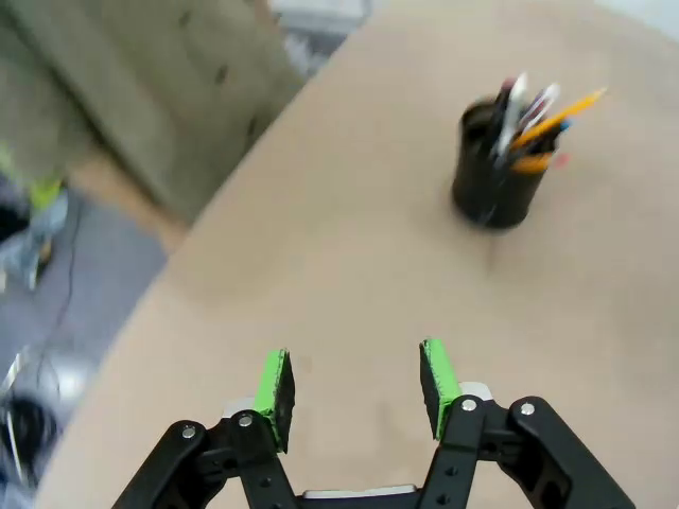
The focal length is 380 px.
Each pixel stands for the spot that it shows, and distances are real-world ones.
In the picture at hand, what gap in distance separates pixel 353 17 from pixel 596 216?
2079 mm

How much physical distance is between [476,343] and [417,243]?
4.17 inches

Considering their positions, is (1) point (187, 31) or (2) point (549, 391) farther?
(1) point (187, 31)

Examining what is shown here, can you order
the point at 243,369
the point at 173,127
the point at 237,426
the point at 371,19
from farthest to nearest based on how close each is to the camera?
the point at 371,19
the point at 173,127
the point at 243,369
the point at 237,426

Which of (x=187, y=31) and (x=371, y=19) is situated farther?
(x=371, y=19)

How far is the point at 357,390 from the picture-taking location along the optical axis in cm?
30.2

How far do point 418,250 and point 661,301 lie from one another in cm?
25.9

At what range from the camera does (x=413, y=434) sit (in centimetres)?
28.1

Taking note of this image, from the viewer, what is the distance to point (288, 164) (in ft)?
1.355

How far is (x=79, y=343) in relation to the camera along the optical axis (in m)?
1.361

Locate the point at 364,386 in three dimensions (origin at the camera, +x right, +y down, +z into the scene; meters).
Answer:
(0.021, 0.103, 0.303)

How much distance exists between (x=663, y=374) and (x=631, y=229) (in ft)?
0.503

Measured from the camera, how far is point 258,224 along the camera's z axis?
1.263ft

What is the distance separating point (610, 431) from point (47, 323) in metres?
1.996

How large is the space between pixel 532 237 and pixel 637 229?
131 mm

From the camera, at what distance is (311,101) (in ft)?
1.496

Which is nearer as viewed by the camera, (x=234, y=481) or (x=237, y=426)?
(x=237, y=426)

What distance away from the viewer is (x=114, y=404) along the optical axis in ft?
1.063

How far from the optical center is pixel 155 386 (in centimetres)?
32.7

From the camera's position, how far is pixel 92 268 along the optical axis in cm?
148.8

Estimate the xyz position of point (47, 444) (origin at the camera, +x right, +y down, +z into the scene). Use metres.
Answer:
(-1.291, 0.817, 1.199)

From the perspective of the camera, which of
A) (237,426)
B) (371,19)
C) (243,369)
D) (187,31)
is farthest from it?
(371,19)

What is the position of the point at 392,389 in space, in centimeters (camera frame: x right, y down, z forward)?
(4.3, 10.5, 29.8)
